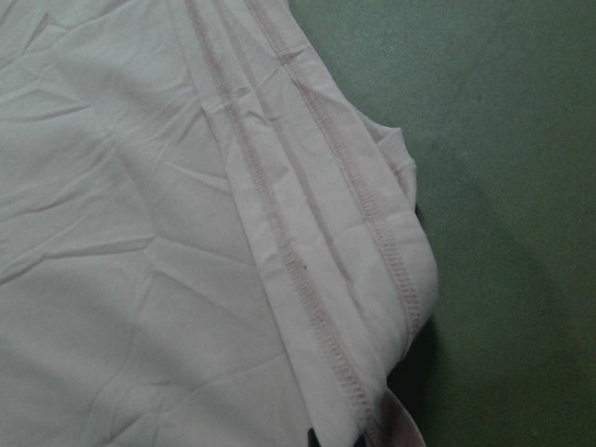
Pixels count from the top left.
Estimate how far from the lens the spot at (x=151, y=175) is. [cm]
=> 26.0 cm
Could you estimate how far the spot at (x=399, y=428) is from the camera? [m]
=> 0.175 m
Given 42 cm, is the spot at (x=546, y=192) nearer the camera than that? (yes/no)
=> Yes
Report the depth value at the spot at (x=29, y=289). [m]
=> 0.260 m
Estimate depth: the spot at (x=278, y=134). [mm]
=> 244 mm
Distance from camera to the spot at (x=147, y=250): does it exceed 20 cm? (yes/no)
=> Yes
